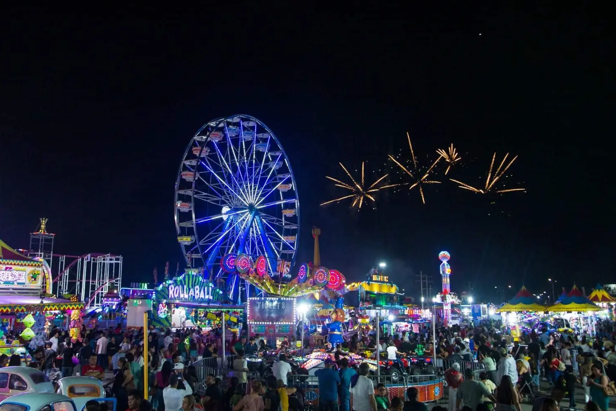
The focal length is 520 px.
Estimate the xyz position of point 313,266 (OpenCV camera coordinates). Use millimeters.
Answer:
(274, 3272, 27538)

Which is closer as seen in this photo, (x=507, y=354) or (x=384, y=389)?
(x=384, y=389)

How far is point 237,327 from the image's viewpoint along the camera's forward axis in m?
26.9

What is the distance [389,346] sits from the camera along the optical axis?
44.8 feet

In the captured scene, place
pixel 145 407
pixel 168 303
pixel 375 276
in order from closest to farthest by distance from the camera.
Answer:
pixel 145 407, pixel 168 303, pixel 375 276

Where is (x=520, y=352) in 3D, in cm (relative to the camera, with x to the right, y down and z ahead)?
(572, 396, 1386)

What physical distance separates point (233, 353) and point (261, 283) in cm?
684

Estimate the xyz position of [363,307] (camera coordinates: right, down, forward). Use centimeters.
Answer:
(350, 637, 3229)

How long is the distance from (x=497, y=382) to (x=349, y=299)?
56.0 m

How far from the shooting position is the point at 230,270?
23.8m

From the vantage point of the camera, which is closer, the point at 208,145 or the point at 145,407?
the point at 145,407

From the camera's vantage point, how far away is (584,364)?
10.2 metres

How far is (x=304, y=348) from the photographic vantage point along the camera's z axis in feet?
59.9

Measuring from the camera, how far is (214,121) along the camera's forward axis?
3139 centimetres

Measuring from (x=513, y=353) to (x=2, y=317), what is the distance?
914 inches

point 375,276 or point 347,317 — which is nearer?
point 347,317

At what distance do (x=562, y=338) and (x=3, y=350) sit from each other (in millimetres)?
18826

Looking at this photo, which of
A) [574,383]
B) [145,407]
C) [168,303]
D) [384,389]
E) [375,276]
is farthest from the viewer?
[375,276]

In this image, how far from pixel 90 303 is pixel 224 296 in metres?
23.7

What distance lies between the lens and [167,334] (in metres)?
19.7

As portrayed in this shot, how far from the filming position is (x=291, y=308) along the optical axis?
2074 centimetres

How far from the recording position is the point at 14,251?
15.8m

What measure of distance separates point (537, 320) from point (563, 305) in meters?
9.92
